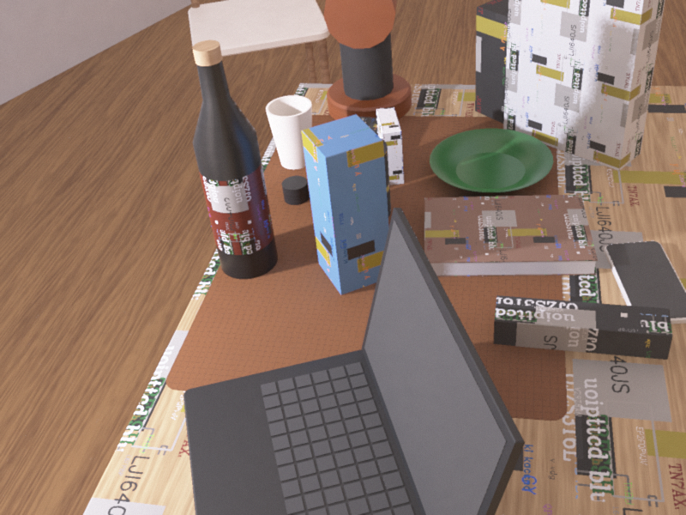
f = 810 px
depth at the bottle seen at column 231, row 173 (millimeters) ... 943
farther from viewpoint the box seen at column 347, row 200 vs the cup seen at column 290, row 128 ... cup
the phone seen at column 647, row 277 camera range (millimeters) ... 964
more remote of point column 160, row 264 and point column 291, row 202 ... point column 160, row 264
